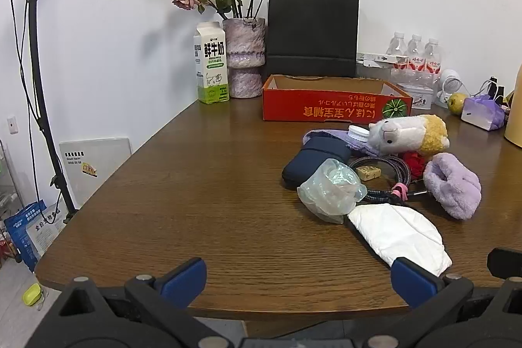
the white-and-yellow plush animal @ 408,134 est. width - 4.9 centimeters
nearer to lens (the white-and-yellow plush animal @ 408,134 / the milk carton @ 211,64) - the white-and-yellow plush animal
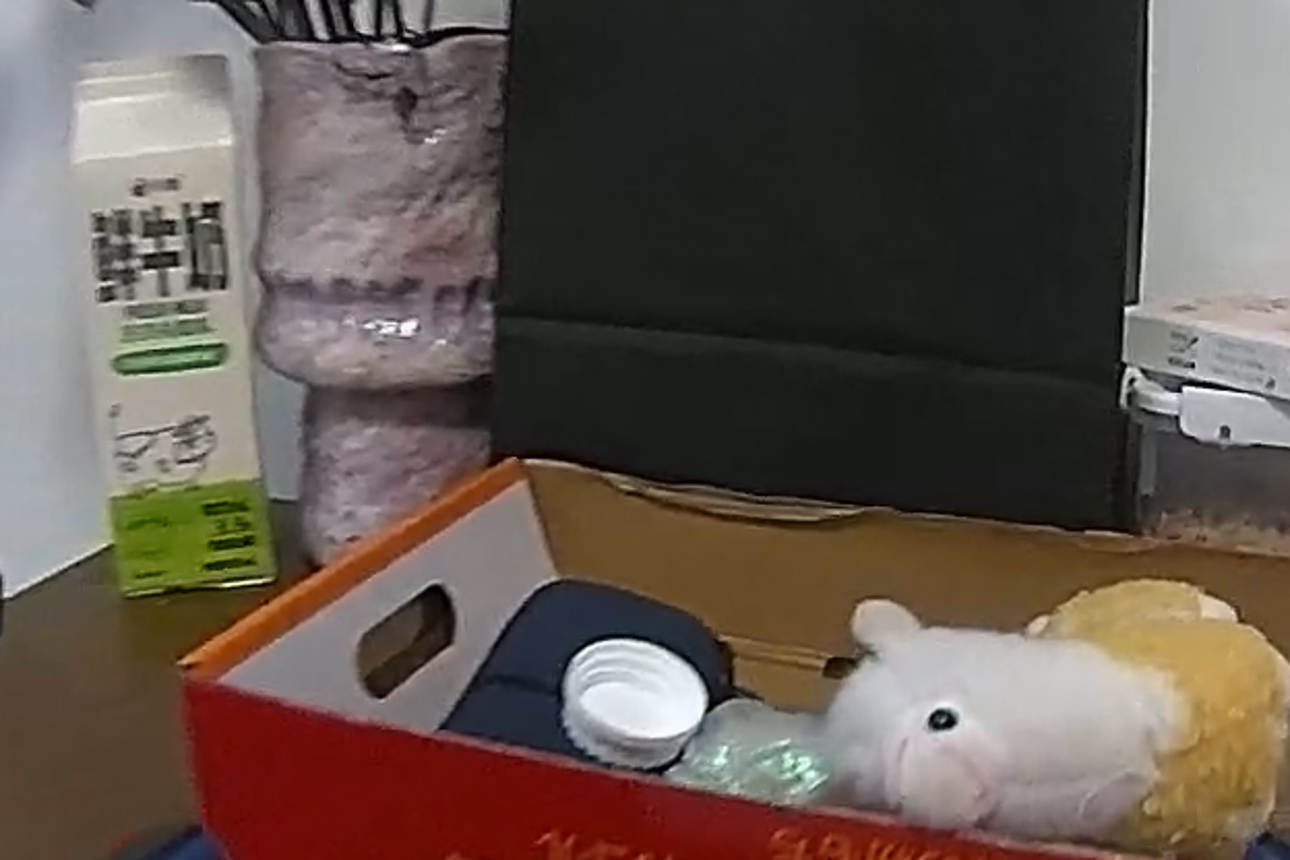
nearer to lens (the white-capped bottle @ 641,703 / the white plush toy @ 1003,745) - the white plush toy
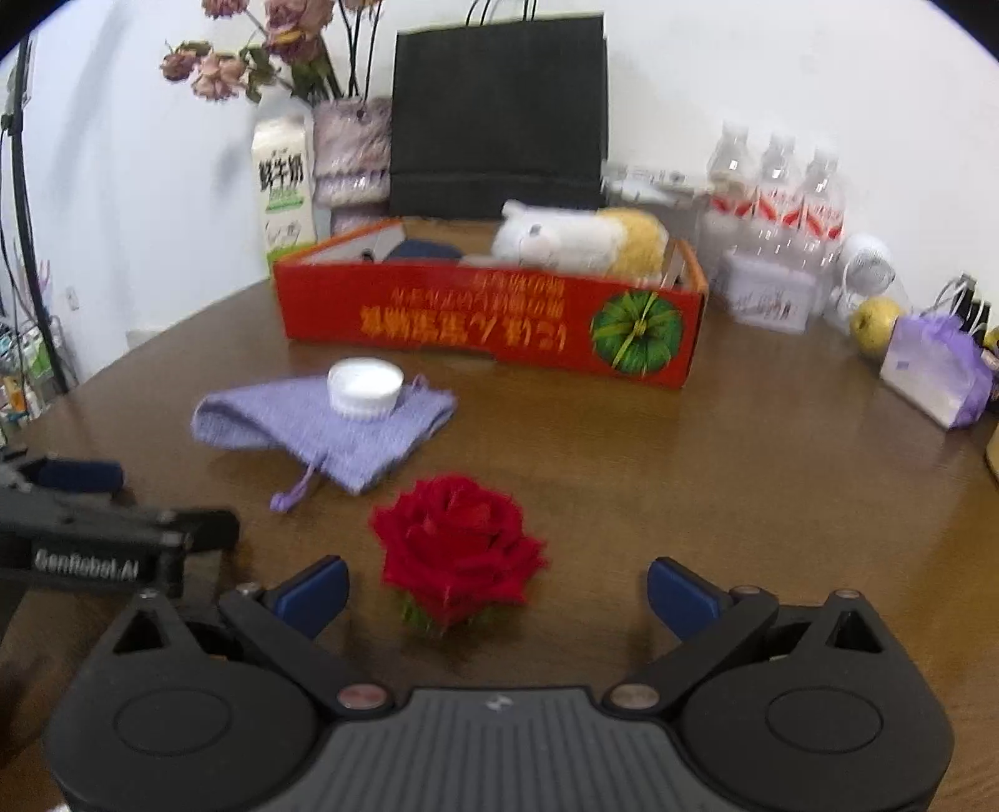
nearer to lens (the tin @ 765,297 / the red rose @ 459,550) - the red rose
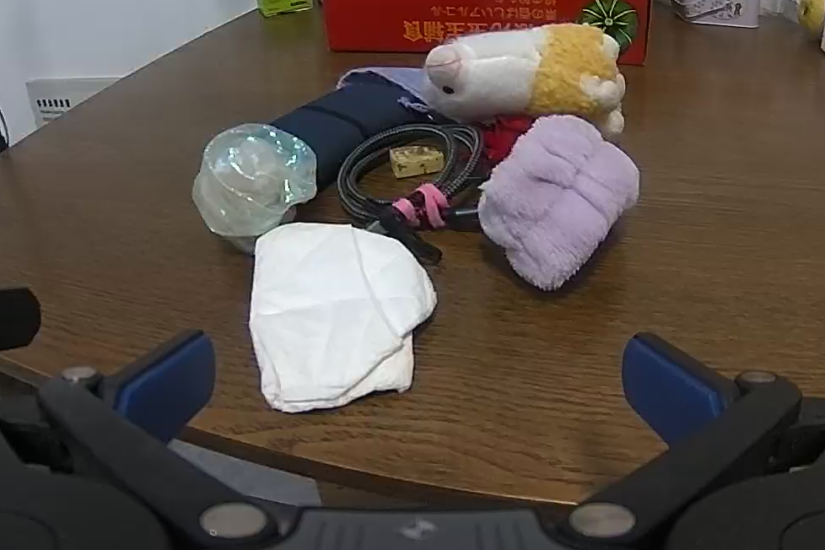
nearer to lens (the white face mask @ 335,314 / the open red cardboard box @ 477,10) - the white face mask
